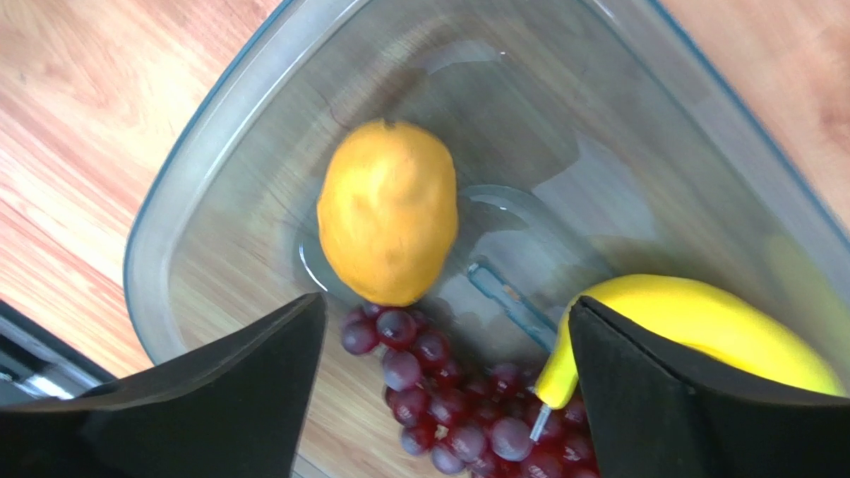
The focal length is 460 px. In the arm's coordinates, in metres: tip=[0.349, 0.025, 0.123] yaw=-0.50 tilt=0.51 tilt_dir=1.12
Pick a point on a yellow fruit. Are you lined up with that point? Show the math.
Yellow fruit: pixel (387, 207)
Where the gripper would land: (450, 242)
Gap right in the picture ≈ -0.025 m
Gap up in the picture ≈ 0.021 m
Picture right, in the arm's axes = (cos(yaw), sin(yaw)) = (cos(-0.50), sin(-0.50)) = (0.878, -0.479)
Picture up, in the arm's axes = (-sin(yaw), cos(yaw)) = (0.479, 0.878)
Move = gap right × picture right + gap up × picture up = -0.025 × (0.878, -0.479) + 0.021 × (0.479, 0.878) = (-0.012, 0.030) m
New position = tip + move = (0.349, 0.025) + (-0.012, 0.030) = (0.337, 0.055) m
Length of the move = √((-0.012)² + 0.030²) = 0.032 m
Lined up (within 0.02 m)? 0.032 ≥ 0.02, so no
